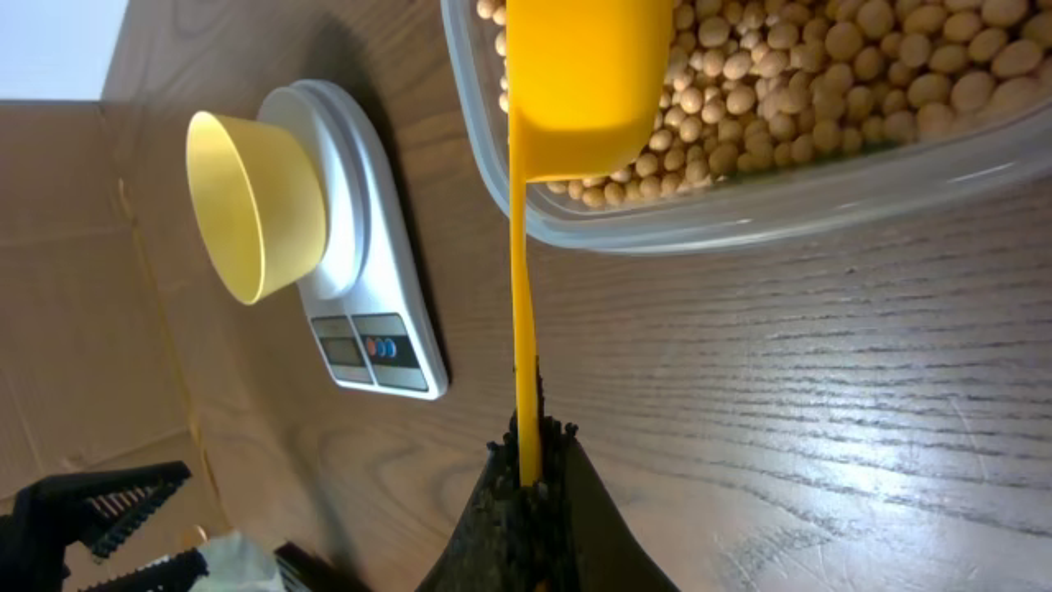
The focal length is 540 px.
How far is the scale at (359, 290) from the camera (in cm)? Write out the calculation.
Real span ≈ 21.5 cm
Opposite edges: (304, 81), (389, 394)
Span in the image = √((389 - 304)² + (394 - 81)²) = 324 px
Depth = focal length · real span / span in the image = 540 · 21.5 / 324 = 35.8 cm
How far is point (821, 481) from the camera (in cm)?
19.4
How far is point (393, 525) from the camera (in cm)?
46.9
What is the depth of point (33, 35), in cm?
69.9
